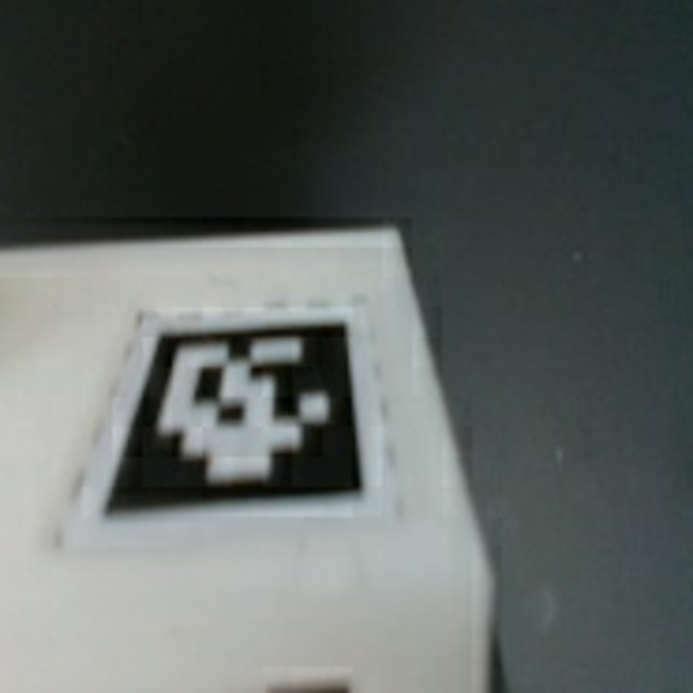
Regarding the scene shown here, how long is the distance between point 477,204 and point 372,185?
2.3 cm

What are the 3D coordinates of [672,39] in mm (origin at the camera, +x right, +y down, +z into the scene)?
(68, -36, 126)

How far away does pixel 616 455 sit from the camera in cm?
14.6

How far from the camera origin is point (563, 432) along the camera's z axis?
5.67 inches

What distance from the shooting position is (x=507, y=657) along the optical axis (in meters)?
0.16

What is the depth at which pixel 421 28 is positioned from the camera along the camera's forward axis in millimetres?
124

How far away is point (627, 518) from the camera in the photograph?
14.9 cm

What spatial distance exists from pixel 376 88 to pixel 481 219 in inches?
1.13

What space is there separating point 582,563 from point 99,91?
0.428 ft

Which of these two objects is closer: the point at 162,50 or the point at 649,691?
the point at 162,50

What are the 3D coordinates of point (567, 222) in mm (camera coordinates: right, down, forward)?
(49, -16, 133)

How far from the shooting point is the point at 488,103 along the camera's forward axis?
0.418ft

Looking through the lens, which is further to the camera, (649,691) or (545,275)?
(649,691)

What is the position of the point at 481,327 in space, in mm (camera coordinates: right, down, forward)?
(31, -2, 138)

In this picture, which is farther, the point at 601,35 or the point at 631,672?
the point at 631,672

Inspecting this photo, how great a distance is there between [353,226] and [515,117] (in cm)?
3.7

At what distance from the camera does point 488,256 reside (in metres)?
0.13

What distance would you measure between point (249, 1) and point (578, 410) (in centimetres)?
9.2

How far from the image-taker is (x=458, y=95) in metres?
0.13

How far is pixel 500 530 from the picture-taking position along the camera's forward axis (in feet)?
0.49

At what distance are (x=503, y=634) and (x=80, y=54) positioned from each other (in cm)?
12.8
